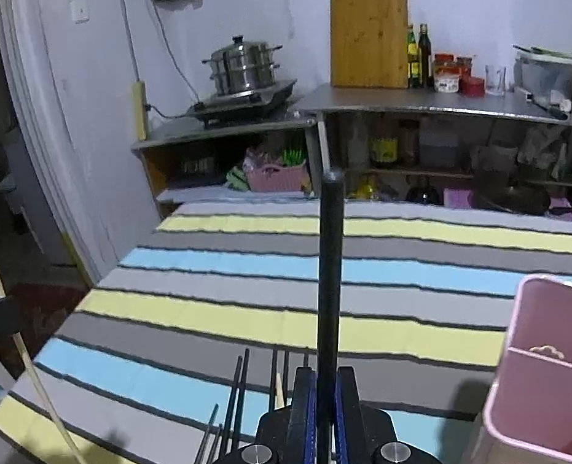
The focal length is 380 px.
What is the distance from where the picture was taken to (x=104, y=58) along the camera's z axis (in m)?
1.193

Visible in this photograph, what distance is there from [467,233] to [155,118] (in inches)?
54.80

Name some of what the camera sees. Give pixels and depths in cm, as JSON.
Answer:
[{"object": "striped table", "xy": [212, 266], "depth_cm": 50.0}]

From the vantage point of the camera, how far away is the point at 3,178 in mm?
2364

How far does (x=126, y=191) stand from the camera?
1.405 meters

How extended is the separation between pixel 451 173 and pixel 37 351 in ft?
6.411

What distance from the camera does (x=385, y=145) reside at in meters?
1.456

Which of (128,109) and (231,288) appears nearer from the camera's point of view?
(231,288)

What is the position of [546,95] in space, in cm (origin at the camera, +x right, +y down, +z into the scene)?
(91.9, -53.8, 107.3)

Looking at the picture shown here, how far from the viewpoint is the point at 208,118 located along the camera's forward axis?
1328 mm

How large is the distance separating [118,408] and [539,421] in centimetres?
35.6

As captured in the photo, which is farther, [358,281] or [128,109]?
[128,109]

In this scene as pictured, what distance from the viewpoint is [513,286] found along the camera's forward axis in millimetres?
366

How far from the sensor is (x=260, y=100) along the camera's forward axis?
4.037 ft

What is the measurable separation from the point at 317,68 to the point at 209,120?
0.540 m

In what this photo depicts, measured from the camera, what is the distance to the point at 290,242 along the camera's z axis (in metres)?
0.520

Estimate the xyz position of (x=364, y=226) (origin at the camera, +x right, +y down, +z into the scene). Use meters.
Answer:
(0.109, -0.008, 0.524)

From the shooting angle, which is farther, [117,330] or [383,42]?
[383,42]
